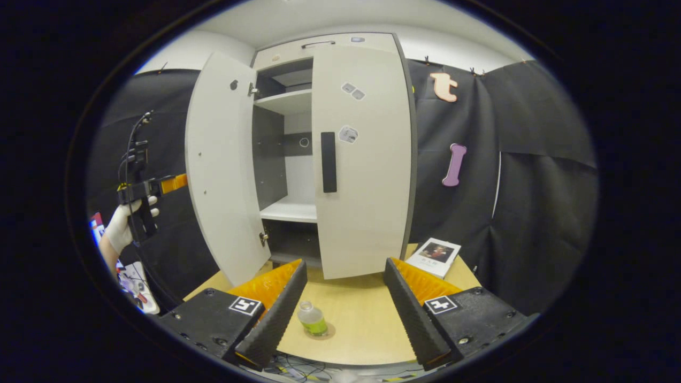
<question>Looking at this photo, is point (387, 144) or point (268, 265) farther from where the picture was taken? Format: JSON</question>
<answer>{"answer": "point (268, 265)"}</answer>
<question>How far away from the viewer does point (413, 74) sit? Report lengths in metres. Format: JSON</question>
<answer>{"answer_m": 0.784}</answer>
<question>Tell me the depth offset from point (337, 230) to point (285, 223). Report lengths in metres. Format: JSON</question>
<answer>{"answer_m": 0.340}</answer>
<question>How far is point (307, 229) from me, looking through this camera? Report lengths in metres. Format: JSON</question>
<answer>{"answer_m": 0.885}</answer>
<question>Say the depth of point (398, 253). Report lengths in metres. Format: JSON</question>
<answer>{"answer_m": 0.516}</answer>
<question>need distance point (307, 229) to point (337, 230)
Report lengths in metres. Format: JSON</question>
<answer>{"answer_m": 0.483}</answer>
